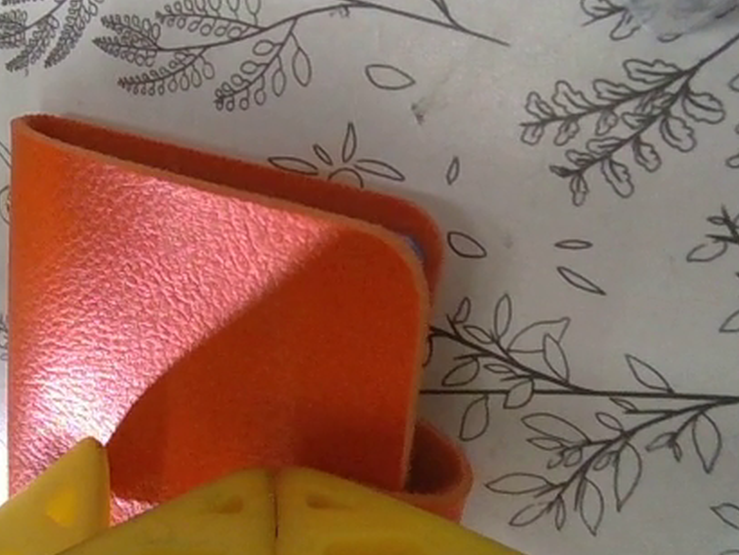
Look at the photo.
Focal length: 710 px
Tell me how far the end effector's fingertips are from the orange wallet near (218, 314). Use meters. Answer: 0.026 meters
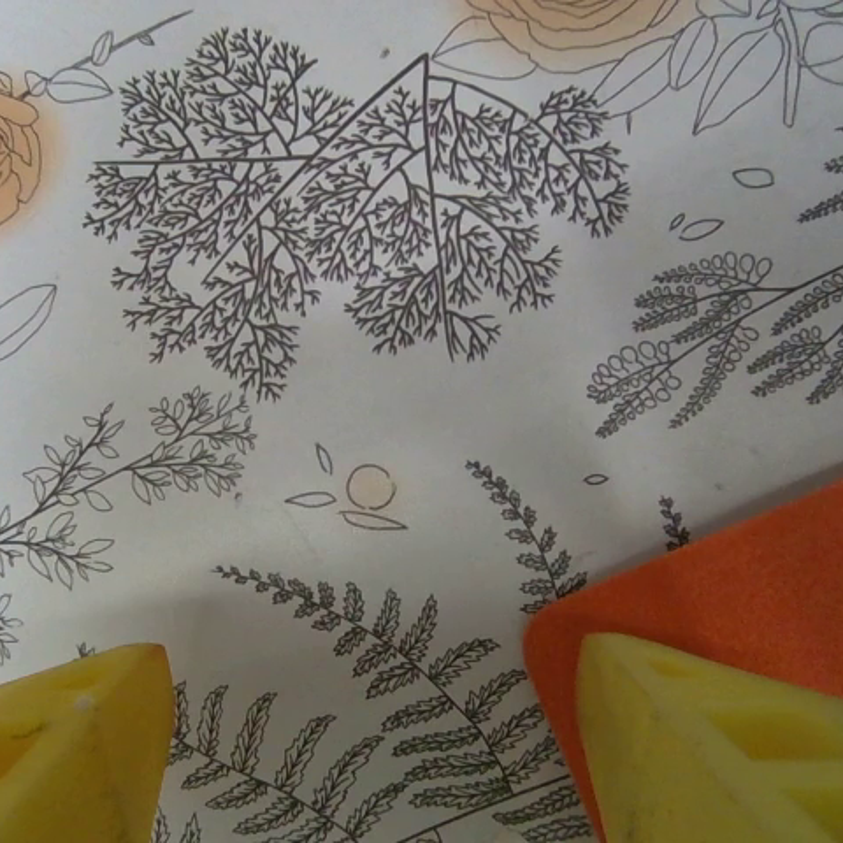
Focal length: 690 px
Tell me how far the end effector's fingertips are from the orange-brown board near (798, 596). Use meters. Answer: 0.058 meters
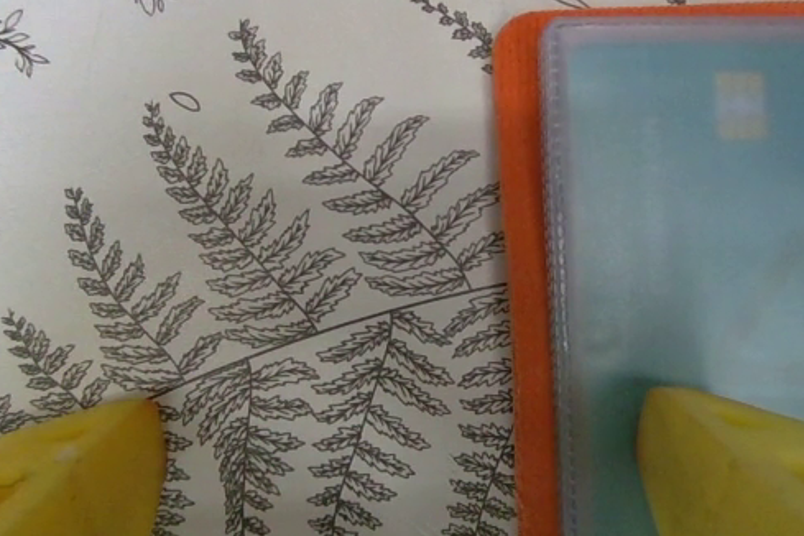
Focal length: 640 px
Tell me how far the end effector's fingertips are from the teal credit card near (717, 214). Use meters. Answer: 0.056 meters
